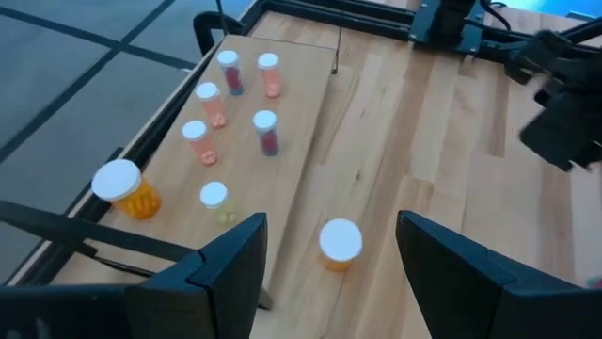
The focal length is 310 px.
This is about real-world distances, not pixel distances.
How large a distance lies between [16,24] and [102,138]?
1.339 meters

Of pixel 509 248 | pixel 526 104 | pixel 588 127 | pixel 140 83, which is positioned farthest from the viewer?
pixel 140 83

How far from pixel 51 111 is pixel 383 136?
191.8cm

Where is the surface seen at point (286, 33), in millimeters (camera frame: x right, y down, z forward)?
(-35, -276, 603)

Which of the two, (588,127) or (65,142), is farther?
(65,142)

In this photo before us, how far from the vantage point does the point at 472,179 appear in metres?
0.427

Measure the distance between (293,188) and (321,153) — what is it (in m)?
0.101

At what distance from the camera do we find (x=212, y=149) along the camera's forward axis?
0.383m

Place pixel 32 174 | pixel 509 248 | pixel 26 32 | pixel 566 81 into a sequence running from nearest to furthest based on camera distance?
1. pixel 566 81
2. pixel 509 248
3. pixel 32 174
4. pixel 26 32

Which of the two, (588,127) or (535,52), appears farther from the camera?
(535,52)

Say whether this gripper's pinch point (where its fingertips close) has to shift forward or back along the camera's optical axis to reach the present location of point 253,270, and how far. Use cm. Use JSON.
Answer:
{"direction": "back", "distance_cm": 2.4}

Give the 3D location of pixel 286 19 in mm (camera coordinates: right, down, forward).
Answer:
(-37, -316, 626)

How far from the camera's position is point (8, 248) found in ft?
4.147

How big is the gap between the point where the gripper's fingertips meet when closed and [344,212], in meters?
0.300

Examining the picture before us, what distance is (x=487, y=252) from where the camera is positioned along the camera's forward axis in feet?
0.237

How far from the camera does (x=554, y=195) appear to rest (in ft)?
1.349

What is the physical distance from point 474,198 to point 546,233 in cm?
9.2

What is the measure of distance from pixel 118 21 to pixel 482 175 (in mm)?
2449

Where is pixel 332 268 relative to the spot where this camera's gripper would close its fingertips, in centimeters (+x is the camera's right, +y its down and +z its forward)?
(2.3, 9.3, 24.5)

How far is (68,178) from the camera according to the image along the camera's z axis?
1.420 m

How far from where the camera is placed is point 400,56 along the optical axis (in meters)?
0.564

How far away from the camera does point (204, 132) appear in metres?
0.344

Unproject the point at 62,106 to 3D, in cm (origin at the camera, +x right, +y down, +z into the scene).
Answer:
(-132.5, -35.9, 165.2)

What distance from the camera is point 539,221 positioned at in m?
0.393

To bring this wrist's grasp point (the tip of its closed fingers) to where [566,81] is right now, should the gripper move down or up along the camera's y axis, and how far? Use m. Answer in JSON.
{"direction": "up", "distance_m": 0.105}

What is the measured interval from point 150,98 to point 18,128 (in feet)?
2.239
